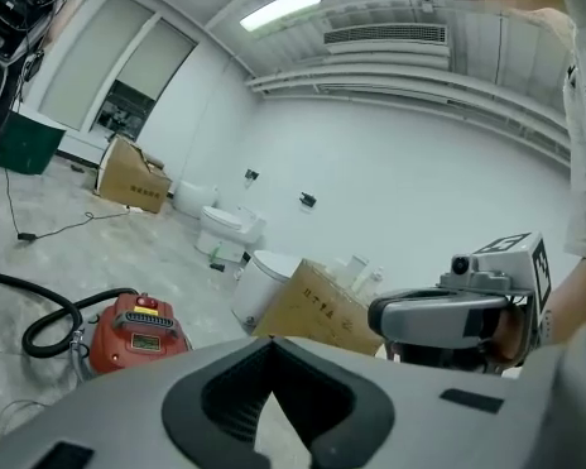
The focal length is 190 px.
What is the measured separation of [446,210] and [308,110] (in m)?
2.20

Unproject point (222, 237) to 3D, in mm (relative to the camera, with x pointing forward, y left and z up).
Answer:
(1917, 735, -23)

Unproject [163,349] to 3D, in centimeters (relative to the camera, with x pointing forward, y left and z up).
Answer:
(30.3, 26.4, -24.0)

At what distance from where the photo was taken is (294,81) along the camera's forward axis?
7.914ft

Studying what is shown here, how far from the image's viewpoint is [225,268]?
6.086 ft

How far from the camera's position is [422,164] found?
1.60 meters

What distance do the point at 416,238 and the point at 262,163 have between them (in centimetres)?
221.8

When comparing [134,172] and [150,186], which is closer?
[134,172]

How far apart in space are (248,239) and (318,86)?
2.31m

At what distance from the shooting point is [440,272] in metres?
1.33

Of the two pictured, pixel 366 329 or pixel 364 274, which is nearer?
pixel 366 329

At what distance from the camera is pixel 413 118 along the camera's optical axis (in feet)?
5.68

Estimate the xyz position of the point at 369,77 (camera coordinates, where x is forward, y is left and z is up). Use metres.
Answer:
(1.734, -0.874, 1.712)

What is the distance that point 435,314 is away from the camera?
0.10 meters

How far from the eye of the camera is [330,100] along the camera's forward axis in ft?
7.82

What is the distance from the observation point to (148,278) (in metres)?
1.01

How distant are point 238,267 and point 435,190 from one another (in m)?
2.11

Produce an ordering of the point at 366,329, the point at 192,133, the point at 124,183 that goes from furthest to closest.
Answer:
the point at 192,133, the point at 124,183, the point at 366,329

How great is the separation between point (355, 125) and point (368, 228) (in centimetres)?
126.6

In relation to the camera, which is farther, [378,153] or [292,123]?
[292,123]

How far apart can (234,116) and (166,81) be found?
1.33 m

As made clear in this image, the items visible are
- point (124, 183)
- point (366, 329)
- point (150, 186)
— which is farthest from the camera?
point (150, 186)

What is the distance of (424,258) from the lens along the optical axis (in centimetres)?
142.5
